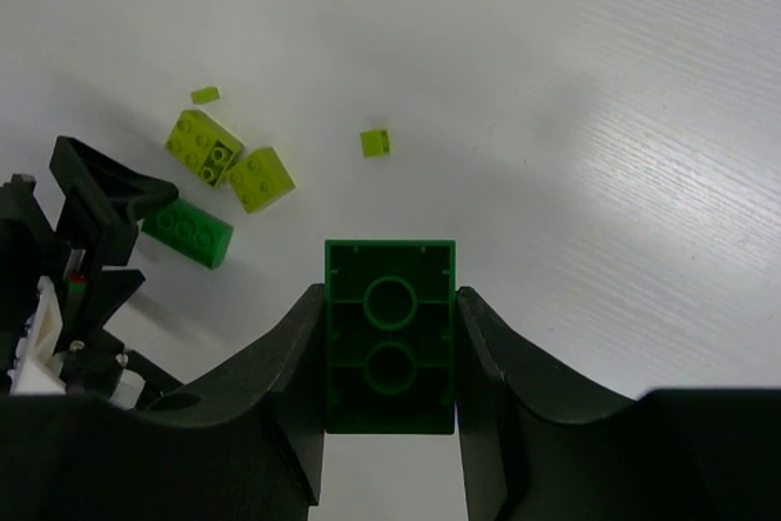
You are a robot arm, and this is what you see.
(1) If a second camera were placed far out along the first camera's view direction, facing back at it, which object would it see as more distant, the big green lego located at (387, 288) or the yellow-green lego located at (201, 144)?
Solution: the big green lego
(2) After a quarter turn clockwise of the image, which of the big green lego located at (387, 288) or the yellow-green lego located at (201, 144) lies closer to the right edge?
Solution: the yellow-green lego
(3) To check whether a tray fits between them, you run a ruler from the yellow-green lego located at (201, 144) toward the big green lego located at (387, 288). Which way in the picture does it point, right or left?
Solution: right
(4) Rebuilding this photo as paper cutout layers, should the yellow-green lego located at (201, 144) be placed behind the big green lego located at (387, 288)?
Solution: yes
(5) Splitting the image down the middle and listing items per half, on which half's list, right or left, does the yellow-green lego located at (201, 144) not appear?
Solution: right
